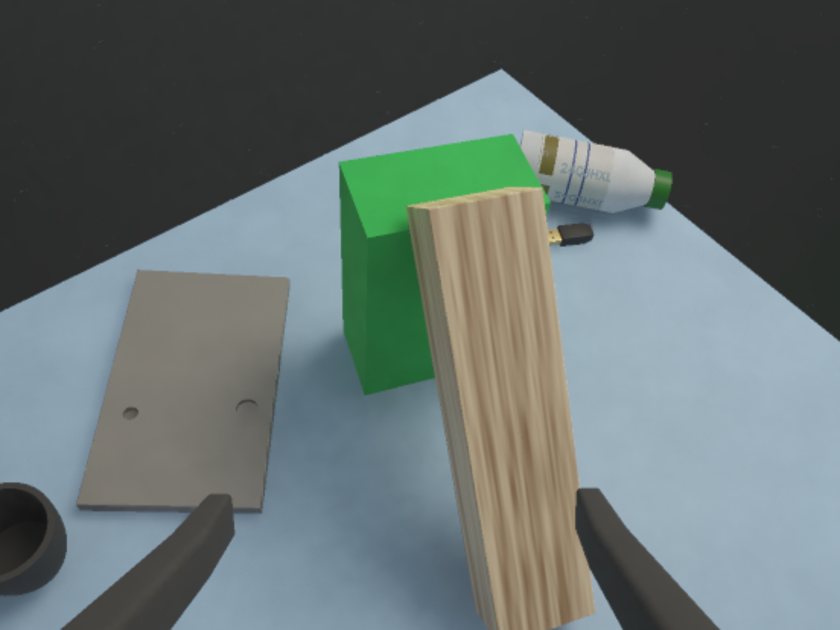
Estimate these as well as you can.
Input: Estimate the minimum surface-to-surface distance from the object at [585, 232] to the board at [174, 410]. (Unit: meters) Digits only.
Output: 0.19
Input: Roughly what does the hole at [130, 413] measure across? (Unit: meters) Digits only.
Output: 0.01
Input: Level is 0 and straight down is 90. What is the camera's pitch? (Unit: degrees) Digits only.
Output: 54
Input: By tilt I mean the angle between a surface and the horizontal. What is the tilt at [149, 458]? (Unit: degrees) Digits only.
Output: 0
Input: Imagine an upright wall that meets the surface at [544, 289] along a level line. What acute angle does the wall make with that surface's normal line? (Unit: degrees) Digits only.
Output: 46
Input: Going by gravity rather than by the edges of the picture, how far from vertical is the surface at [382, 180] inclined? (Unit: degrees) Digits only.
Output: 90
